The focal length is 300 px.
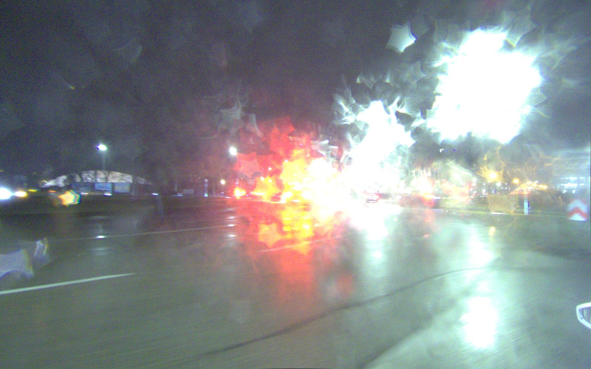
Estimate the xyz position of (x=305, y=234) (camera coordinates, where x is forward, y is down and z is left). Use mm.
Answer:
(9179, 1388, -240)

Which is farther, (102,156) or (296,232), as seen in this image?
(102,156)

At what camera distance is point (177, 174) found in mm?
66977

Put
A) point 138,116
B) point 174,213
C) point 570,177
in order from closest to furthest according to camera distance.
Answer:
1. point 570,177
2. point 174,213
3. point 138,116

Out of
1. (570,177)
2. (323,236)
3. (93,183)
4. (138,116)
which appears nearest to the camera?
(323,236)

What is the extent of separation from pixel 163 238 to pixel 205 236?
1.07 m

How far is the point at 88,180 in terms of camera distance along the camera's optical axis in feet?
250

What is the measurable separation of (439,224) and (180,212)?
39.8 ft

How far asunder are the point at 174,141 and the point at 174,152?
2.45 meters

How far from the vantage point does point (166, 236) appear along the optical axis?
336 inches

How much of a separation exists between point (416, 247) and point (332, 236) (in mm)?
2353

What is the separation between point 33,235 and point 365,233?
936cm

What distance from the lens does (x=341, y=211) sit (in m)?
31.6

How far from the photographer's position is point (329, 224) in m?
11.2

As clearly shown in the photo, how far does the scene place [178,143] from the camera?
70542 mm

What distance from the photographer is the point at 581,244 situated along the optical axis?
25.7 ft

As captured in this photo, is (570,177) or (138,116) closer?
(570,177)

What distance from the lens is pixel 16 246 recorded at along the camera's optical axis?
22.7 feet

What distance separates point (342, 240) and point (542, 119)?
373 inches

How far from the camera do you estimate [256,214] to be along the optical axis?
49.7ft

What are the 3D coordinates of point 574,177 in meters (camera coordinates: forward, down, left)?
(10.89, -0.30, -9.95)

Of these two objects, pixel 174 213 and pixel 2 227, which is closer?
pixel 2 227

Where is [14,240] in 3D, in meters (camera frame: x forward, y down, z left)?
(7.46, 1.28, 6.96)
